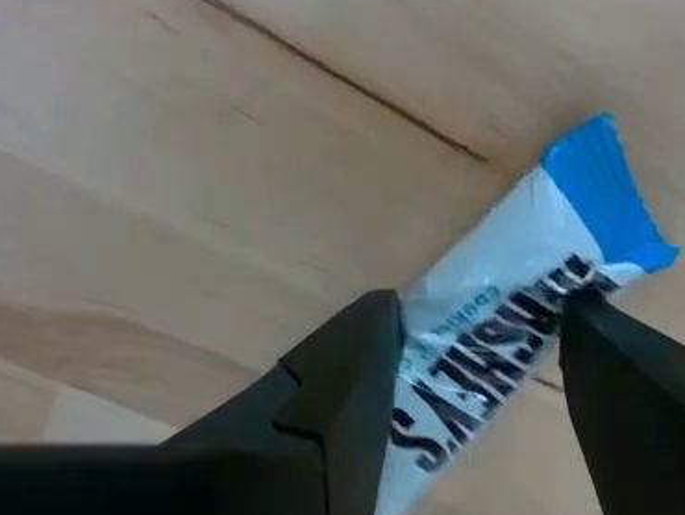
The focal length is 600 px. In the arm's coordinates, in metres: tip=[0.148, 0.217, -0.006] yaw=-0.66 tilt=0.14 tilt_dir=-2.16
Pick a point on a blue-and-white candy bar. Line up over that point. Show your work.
Blue-and-white candy bar: at (521, 306)
Going straight down, the gripper lands at: (492, 322)
Gap right in the picture ~ 0.003 m
Gap up in the picture ~ 0.009 m
Picture right, in the arm's axes = (cos(yaw), sin(yaw)) = (cos(-0.66), sin(-0.66)) = (0.790, -0.613)
Picture up, in the arm's axes = (-sin(yaw), cos(yaw)) = (0.613, 0.790)
Move = gap right * picture right + gap up * picture up = 0.003 * (0.790, -0.613) + 0.009 * (0.613, 0.790) = (0.008, 0.005) m
Target = tip + move = (0.148, 0.217) + (0.008, 0.005) = (0.156, 0.222) m
Distance to move = sqrt(0.008**2 + 0.005**2) = 0.009 m
Lined up before the move (within 0.02 m)? 0.009 < 0.02, so yes
